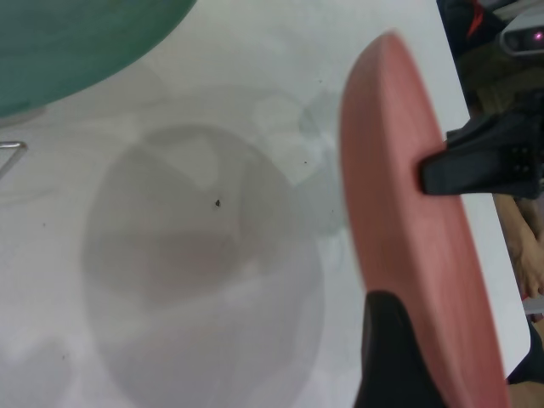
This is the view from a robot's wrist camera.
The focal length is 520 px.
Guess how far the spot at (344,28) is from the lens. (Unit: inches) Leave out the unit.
21.0
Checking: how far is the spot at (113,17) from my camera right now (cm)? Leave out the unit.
20.8
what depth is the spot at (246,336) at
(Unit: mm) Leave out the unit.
349
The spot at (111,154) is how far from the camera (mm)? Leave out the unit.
307
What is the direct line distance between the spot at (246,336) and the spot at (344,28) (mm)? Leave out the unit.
338
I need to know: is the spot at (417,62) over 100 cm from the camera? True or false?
False
